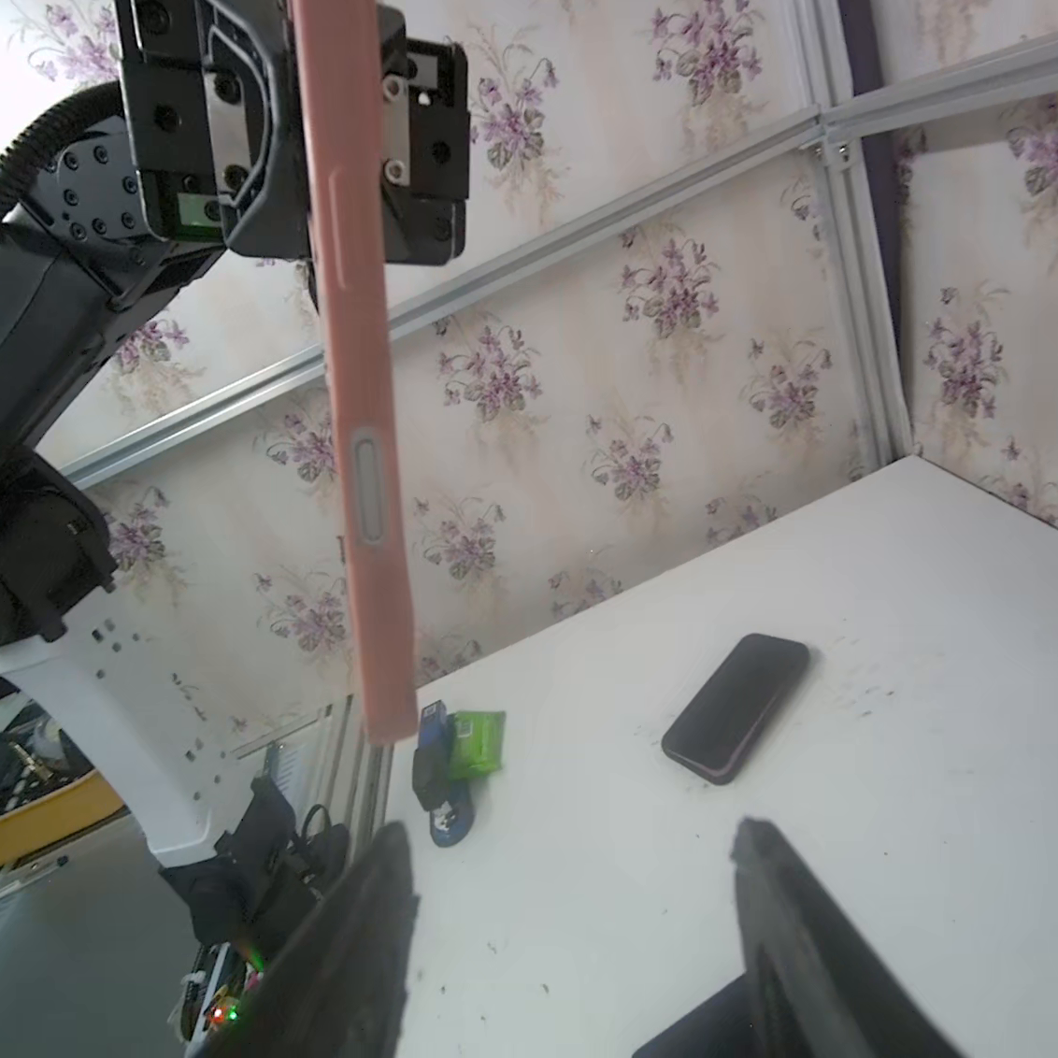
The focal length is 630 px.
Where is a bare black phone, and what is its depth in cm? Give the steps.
Location: (714, 733)
Endpoints: (706, 680), (767, 721)
Span in pixels = √((767 - 706)² + (721 - 680)²) = 73 px
Physical span ≈ 6.5 cm
Distance from the camera = focal length × physical span / span in pixels = 630 × 6.5 / 73 = 56.1 cm
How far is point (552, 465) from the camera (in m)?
0.787
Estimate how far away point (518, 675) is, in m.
0.729
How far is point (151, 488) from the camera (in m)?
0.711
